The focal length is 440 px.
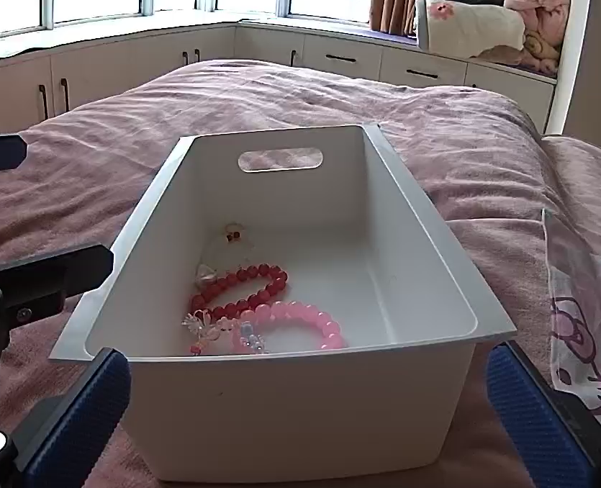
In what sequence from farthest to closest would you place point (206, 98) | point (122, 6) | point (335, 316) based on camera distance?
point (122, 6), point (206, 98), point (335, 316)

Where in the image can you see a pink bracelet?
(306, 317)

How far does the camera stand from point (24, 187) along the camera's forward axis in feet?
1.526

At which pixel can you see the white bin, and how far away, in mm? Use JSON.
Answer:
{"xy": [311, 390], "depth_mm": 165}

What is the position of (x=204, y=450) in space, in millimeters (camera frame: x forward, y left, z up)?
(186, 45, -96)

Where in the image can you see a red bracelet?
(239,286)

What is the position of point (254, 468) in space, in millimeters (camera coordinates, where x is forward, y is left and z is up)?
(197, 23, -111)

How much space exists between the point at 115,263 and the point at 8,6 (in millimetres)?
1914

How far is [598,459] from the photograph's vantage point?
6.2cm

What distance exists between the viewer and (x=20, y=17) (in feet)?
4.763

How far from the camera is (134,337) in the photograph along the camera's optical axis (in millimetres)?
214

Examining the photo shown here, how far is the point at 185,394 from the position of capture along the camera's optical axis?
0.164 metres

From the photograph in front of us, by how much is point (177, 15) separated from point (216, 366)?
229.3 cm

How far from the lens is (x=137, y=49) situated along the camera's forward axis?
1.384 metres

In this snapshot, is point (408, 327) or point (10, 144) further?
point (408, 327)

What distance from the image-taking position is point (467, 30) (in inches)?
59.09

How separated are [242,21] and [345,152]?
178.4 cm

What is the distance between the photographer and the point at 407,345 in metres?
0.157

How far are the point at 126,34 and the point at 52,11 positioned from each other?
2.090ft

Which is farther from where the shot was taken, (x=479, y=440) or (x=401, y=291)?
(x=401, y=291)
